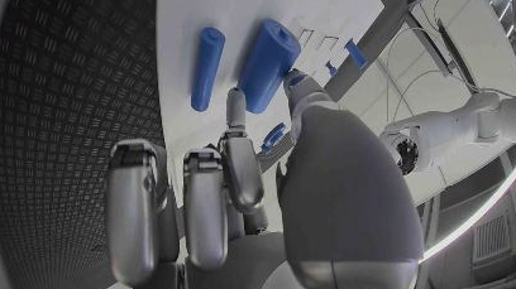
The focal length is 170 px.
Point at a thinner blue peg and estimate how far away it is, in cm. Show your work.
Position in the image: (206, 66)
Opposite edges: (199, 111), (214, 28)
Apparent size = √((214 − 199)² + (111 − 28)²) = 84 px
Actual size ≈ 4.7 cm
Depth = focal length × actual size ÷ apparent size = 170 × 4.7 ÷ 84 = 9.5 cm
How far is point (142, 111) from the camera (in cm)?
9.7
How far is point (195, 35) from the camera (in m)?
0.083
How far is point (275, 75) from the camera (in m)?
0.118
